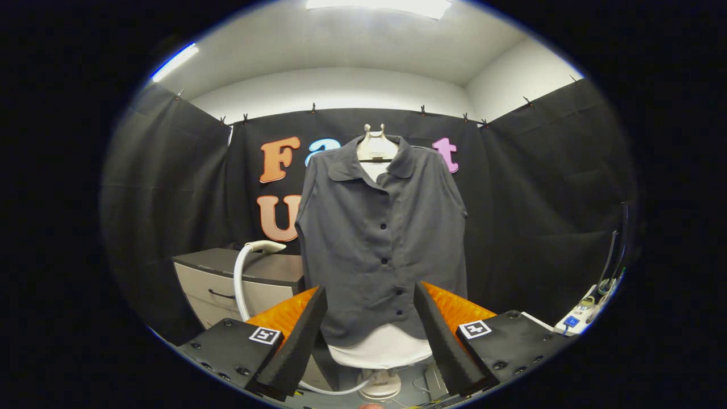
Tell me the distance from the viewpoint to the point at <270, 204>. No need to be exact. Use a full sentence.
Seen from the camera, the point at <270, 204> lies at a depth of 106 cm.

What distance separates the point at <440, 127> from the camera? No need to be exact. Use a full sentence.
From the lens, the point at <440, 127> is about 121 cm away.

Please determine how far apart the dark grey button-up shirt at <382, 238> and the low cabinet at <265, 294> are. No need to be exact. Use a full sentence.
Between the dark grey button-up shirt at <382, 238> and the low cabinet at <265, 294>, the distance is 37 cm.

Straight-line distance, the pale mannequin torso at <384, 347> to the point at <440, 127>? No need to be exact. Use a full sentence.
The real-world distance between the pale mannequin torso at <384, 347> and the point at <440, 127> is approximately 152 cm.

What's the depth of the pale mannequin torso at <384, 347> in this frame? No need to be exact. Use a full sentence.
The pale mannequin torso at <384, 347> appears at a camera distance of 39 cm.

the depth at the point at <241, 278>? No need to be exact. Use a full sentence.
The depth at the point at <241, 278> is 40 cm.

